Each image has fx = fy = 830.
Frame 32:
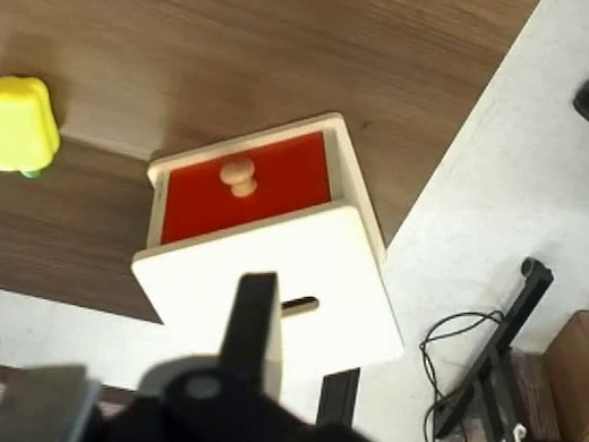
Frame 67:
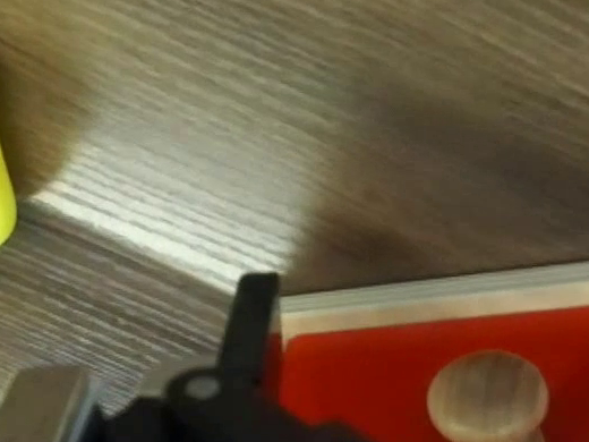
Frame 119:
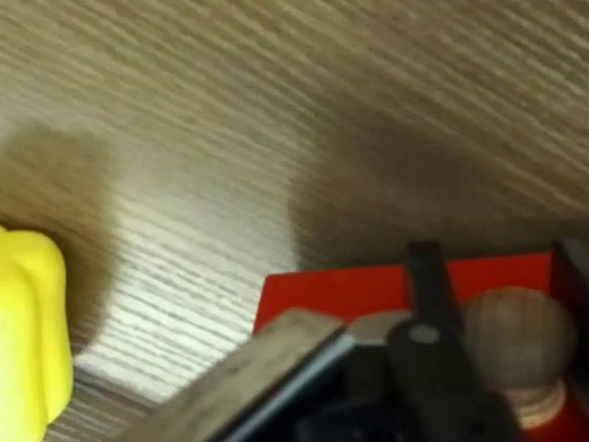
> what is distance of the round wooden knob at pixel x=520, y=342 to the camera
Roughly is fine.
6 inches
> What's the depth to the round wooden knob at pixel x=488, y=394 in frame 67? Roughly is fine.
6 inches
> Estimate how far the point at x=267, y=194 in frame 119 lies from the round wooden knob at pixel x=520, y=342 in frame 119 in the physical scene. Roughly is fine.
3 inches
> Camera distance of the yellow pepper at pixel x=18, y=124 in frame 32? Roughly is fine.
22 inches
